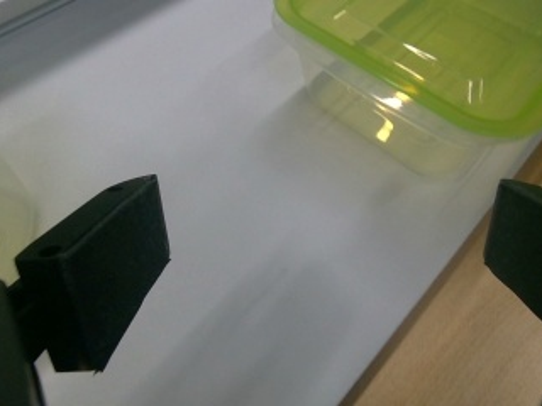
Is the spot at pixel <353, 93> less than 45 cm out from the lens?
Yes.
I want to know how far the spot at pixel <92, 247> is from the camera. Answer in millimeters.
About 71 mm.
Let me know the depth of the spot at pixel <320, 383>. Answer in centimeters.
About 12.4 cm.
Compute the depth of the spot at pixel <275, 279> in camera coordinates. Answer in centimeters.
About 14.2 cm.
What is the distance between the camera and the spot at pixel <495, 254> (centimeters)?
About 8.7 cm.
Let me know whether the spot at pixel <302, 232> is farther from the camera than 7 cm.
Yes.
